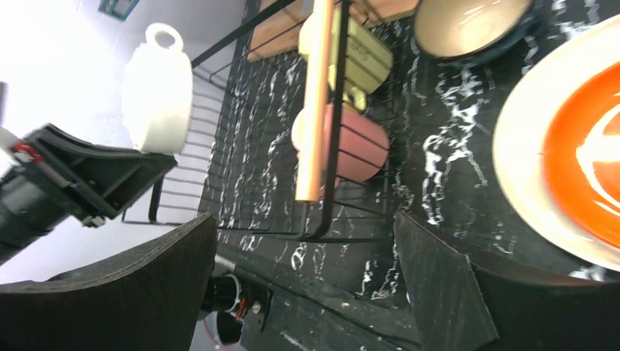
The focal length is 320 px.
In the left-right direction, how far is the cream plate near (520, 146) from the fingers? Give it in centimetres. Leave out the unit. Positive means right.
19.9
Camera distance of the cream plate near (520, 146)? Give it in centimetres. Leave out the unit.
29.2
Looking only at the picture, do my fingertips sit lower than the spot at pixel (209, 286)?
no
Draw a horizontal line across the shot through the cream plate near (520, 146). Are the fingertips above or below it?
below
